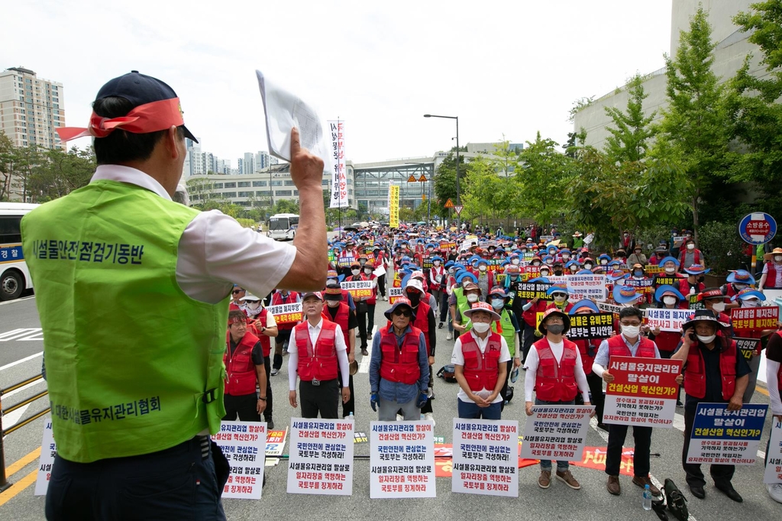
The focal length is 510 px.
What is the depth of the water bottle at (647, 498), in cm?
493.8
